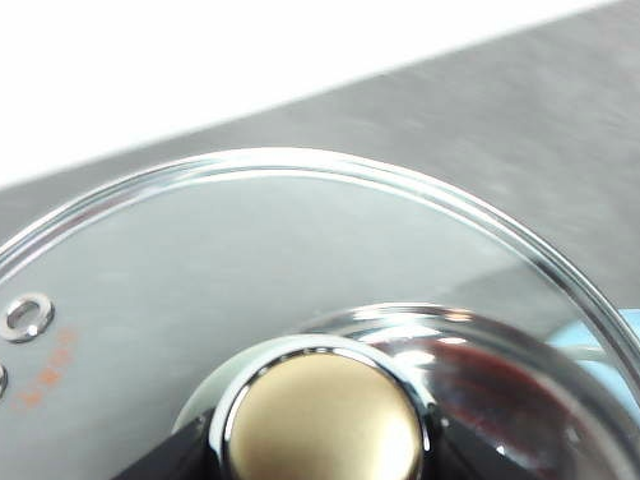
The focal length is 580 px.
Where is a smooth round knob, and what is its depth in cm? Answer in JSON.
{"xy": [325, 458], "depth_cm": 10.5}
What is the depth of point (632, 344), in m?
0.180
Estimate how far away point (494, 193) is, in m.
0.639
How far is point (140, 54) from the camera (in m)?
0.642
